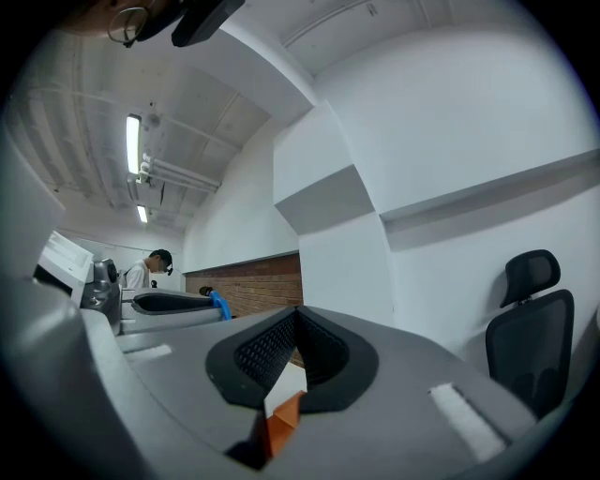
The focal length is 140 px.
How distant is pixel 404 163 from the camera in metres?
0.47

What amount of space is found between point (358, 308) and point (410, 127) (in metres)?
0.83

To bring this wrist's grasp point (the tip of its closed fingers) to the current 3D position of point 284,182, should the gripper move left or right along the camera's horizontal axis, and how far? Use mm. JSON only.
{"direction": "left", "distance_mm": 70}

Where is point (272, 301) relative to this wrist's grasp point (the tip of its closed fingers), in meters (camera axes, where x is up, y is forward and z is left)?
(-0.485, 1.000, 0.225)

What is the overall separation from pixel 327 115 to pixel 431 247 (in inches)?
30.81

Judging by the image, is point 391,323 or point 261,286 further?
point 261,286

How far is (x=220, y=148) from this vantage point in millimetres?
1808

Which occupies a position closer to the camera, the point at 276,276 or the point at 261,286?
the point at 276,276

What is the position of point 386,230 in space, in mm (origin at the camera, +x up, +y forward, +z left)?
(33, 639, -429)

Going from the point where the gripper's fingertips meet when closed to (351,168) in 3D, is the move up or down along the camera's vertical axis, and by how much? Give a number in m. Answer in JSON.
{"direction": "up", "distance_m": 0.294}

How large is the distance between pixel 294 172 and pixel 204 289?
2.44 m

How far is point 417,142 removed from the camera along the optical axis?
431 mm

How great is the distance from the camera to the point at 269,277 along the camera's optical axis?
116.9 cm

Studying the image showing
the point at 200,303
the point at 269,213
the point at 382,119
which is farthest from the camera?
the point at 269,213

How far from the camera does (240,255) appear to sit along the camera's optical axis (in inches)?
50.13

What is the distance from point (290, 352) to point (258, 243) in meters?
1.07

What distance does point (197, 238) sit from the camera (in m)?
2.71

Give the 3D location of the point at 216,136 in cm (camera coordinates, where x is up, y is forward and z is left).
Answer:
(141.9, 157.4, 118.6)

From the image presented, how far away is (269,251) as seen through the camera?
0.99 metres

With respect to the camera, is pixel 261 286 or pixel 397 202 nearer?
pixel 397 202

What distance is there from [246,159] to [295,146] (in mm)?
1291

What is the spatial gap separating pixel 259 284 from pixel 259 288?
1.37 inches

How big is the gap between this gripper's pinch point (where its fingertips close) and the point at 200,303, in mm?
109

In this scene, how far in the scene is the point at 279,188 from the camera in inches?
26.67

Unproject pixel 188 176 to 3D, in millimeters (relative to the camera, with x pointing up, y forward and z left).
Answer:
(972, 1837, 1796)

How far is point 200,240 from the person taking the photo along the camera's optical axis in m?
2.49

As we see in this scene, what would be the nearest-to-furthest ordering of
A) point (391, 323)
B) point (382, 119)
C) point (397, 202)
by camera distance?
point (391, 323)
point (397, 202)
point (382, 119)
